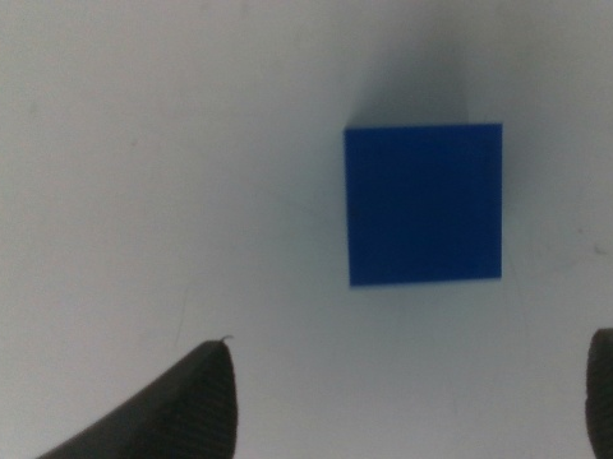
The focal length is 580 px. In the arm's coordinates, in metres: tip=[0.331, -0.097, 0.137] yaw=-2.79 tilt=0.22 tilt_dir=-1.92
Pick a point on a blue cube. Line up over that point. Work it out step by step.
Blue cube: pixel (424, 205)
Going straight down, the gripper lands at: (371, 280)
Offset right in the image ~ 0.017 m
Offset up in the image ~ 0.024 m
Image right, in the arm's axes = (cos(yaw), sin(yaw)) = (cos(-2.79), sin(-2.79)) = (-0.939, -0.344)
Image up, in the arm's axes = (-sin(yaw), cos(yaw)) = (0.344, -0.939)
Move = offset right * image right + offset up * image up = 0.017 * (-0.939, -0.344) + 0.024 * (0.344, -0.939) = (-0.008, -0.028) m
New position = tip + move = (0.331, -0.097) + (-0.008, -0.028) = (0.323, -0.125) m
Distance to move = sqrt((-0.008)**2 + (-0.028)**2) = 0.029 m
Already lined up (within 0.02 m)? 0.029 >= 0.02, so no
